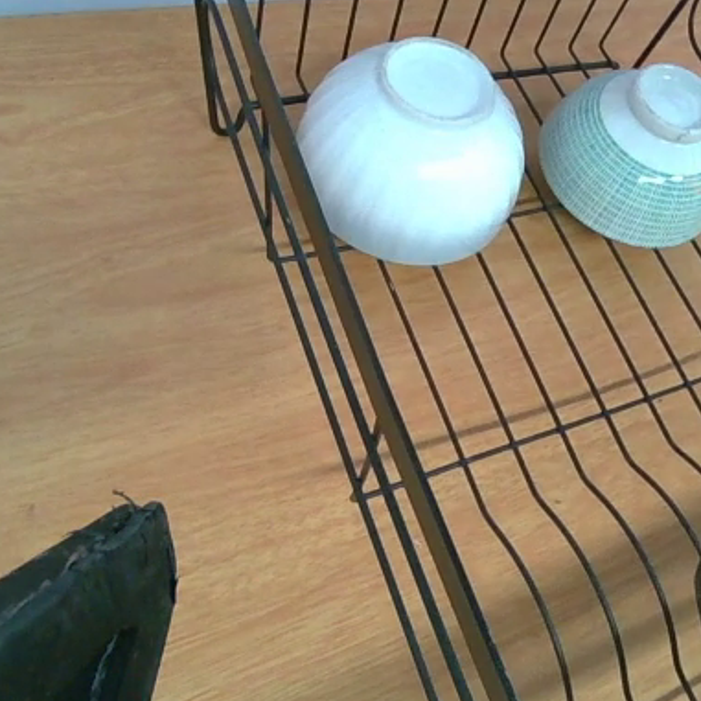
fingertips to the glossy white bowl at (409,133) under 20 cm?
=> nope
